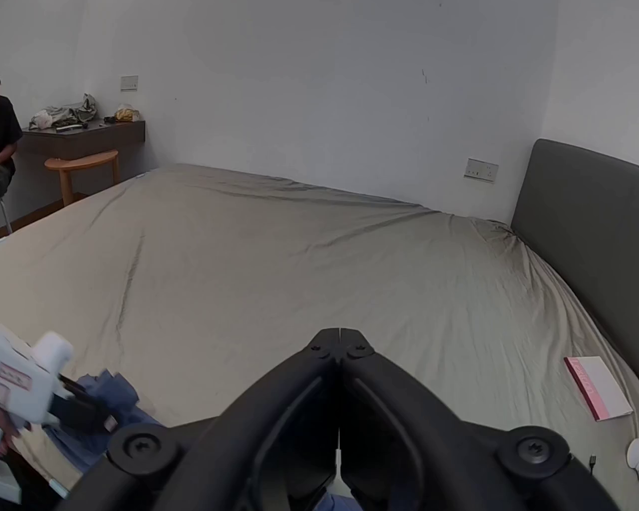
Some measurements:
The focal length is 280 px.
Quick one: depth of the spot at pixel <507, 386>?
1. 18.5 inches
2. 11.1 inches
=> 1
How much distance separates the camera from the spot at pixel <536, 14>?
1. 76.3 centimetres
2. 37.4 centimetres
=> 1
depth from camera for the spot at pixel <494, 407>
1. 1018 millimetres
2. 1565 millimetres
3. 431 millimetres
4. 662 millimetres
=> 3
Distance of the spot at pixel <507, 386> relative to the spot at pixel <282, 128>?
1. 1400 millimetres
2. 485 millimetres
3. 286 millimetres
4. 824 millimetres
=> 1
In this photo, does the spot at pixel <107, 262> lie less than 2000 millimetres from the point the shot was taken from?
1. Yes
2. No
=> 1
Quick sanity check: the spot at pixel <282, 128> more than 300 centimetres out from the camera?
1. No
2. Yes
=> 1
